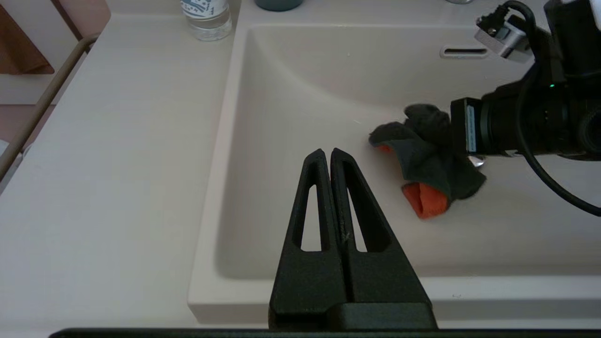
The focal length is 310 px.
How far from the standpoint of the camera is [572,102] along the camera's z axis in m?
0.23

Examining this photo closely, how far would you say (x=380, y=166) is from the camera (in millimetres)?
430

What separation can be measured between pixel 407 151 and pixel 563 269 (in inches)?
8.90

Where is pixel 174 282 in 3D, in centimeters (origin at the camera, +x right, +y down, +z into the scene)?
(-12.7, 11.0, 30.2)

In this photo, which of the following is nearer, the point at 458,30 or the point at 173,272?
the point at 173,272

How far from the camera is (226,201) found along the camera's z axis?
0.26 metres

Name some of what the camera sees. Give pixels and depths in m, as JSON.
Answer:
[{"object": "sink basin", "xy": [305, 94], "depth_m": 0.454}, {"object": "towel", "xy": [429, 160], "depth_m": 0.356}]

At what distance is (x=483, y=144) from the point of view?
27.9cm

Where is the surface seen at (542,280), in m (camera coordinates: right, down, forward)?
(0.173, 0.078, 0.218)

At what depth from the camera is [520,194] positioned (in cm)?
41.1

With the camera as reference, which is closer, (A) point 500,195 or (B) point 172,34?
(A) point 500,195

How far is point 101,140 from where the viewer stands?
0.39 m

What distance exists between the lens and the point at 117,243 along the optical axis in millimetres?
321

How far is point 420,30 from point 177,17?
38.7 centimetres

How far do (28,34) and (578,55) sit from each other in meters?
0.78

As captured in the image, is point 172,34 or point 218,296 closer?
point 218,296

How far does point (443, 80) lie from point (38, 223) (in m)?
0.55

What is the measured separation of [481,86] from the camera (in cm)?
46.2
